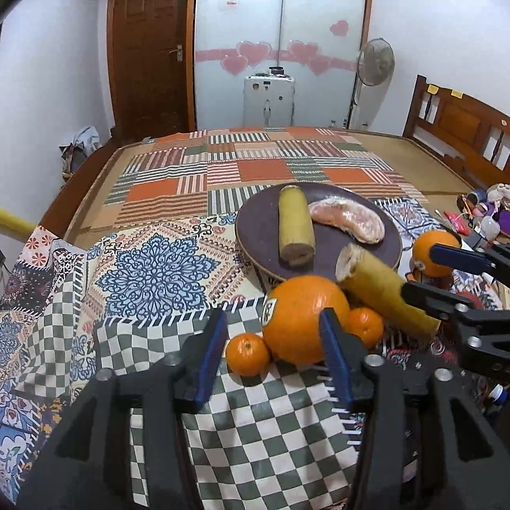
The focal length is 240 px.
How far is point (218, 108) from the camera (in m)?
1.746
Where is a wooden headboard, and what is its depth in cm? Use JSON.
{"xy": [438, 112], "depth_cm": 109.7}
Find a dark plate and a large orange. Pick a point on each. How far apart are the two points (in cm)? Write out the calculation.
Dark plate: at (257, 218), depth ≈ 28.6 cm
Large orange: at (292, 308), depth ≈ 15.5 cm
Gap across the image ≈ 8.4 cm
Depth gap = 28.6 - 15.5 = 13.1 cm
Straight-line distance = √(gap across the image² + depth gap²) = √(8.4² + 13.1²) = 15.6 cm
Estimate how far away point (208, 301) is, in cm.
22.1
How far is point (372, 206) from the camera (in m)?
0.310
